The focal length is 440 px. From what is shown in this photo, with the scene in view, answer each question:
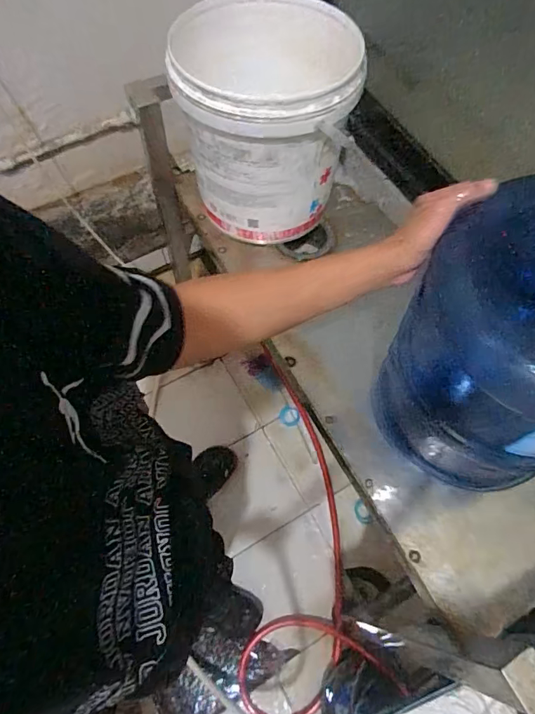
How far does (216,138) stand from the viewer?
2.273ft

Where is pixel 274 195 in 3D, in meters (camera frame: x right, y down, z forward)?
(0.013, -0.284, 0.777)

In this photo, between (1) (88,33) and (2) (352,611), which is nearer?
(1) (88,33)

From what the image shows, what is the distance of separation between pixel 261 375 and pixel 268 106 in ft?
3.26

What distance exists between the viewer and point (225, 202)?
82.2cm

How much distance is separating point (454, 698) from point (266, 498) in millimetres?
807

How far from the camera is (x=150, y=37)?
39.82 inches

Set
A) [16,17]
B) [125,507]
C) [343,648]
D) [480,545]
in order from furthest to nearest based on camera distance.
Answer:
[343,648], [16,17], [480,545], [125,507]

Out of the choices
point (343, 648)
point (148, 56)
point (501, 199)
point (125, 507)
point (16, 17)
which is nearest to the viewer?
point (125, 507)

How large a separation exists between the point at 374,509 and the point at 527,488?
251 millimetres

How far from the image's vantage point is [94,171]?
4.425 feet

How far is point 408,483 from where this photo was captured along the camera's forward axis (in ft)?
2.32

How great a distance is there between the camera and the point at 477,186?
0.41 m

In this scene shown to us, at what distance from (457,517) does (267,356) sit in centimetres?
92.1

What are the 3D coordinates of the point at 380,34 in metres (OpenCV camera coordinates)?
(0.216, -0.616, 0.831)

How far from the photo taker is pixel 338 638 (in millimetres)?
1205

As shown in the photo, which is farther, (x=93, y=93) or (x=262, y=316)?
(x=93, y=93)

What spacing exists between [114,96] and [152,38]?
7.36 inches

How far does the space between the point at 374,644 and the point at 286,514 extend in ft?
1.31

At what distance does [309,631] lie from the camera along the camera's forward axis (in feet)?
4.05

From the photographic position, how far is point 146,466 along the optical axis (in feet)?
1.48

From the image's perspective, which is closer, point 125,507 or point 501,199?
point 125,507

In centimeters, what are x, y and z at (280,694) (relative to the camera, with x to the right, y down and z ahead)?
(3.5, 90.4, 121.3)
